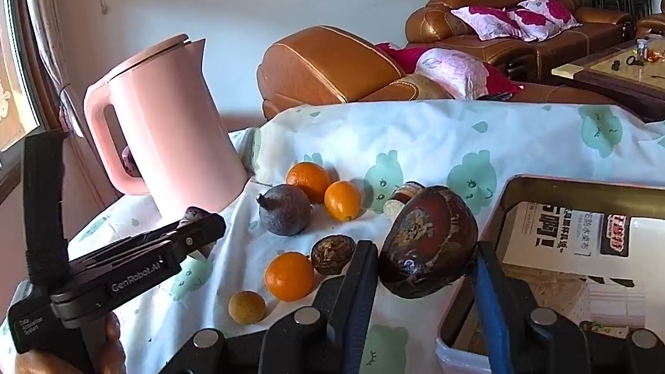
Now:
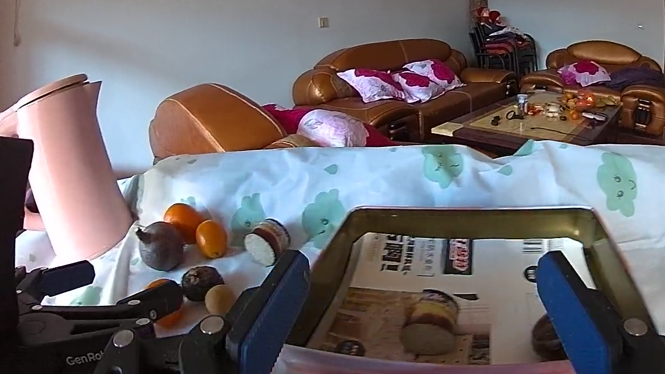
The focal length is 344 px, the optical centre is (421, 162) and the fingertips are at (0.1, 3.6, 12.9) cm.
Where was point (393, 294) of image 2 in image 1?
[549, 274]
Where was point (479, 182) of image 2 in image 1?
[640, 153]
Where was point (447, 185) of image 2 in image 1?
[607, 154]
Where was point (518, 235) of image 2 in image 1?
out of view
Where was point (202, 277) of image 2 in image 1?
[337, 249]
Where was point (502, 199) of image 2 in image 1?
[662, 176]
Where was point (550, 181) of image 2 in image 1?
out of view
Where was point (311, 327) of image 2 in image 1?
[464, 310]
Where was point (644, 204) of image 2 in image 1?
out of view
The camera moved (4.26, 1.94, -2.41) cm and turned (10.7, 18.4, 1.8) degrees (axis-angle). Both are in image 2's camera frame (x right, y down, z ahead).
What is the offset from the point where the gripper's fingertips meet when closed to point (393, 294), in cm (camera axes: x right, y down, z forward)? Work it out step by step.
Match in image 1: (549, 274)
Lens distortion: too large to triangulate
Depth ≈ 24.3 cm
Right of the camera ≈ -2.1 cm
Down from the camera ≈ 9.9 cm
Offset = (right, down, depth) - fingertips = (-2.1, 9.9, 24.3) - (0.1, 3.6, 12.9) = (-2.2, 6.3, 11.4) cm
Would closing now pinch that exact spot? no
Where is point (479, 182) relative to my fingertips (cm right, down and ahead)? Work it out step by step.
Match in image 1: (640, 153)
Lens distortion: too large to triangulate
Depth ≈ 30.5 cm
Right of the camera = (x - centre x) * depth / focal length = (479 - 421) * 30.5 / 344 = 5.1 cm
Down from the camera = (y - centre y) * depth / focal length = (182 - 162) * 30.5 / 344 = 1.8 cm
Offset = (right, down, depth) - fingertips = (5.1, 1.8, 30.5) - (0.1, 3.6, 12.9) = (5.0, -1.8, 17.6) cm
Would closing now pinch that exact spot? no
